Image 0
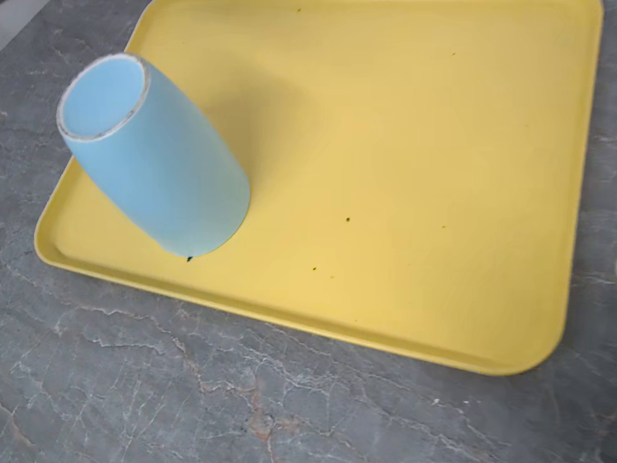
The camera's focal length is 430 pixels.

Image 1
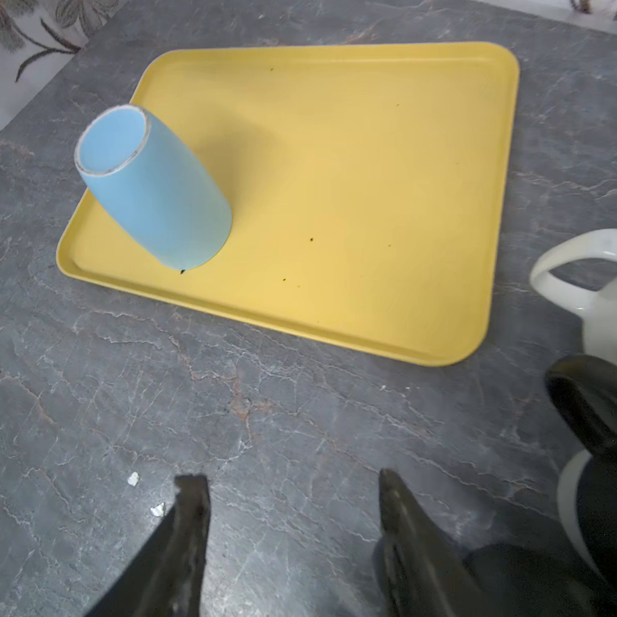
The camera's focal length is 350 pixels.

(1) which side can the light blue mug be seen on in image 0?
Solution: left
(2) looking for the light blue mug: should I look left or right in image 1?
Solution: left
